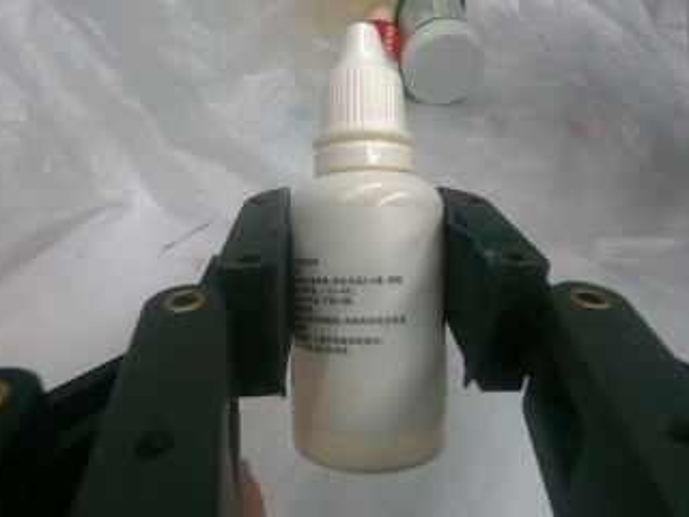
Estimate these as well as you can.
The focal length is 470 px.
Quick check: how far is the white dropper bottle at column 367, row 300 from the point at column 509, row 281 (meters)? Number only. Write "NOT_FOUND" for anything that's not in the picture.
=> 0.023
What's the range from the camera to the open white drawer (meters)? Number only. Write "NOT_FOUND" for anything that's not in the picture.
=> NOT_FOUND
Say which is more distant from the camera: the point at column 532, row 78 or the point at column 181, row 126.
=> point at column 532, row 78
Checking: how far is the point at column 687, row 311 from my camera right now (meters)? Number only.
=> 0.199
